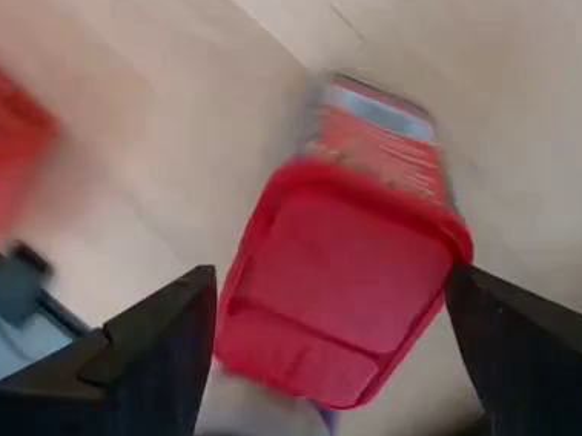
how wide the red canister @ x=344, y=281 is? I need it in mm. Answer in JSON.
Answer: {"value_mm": 45}
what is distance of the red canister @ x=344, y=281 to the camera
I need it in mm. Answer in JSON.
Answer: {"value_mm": 107}
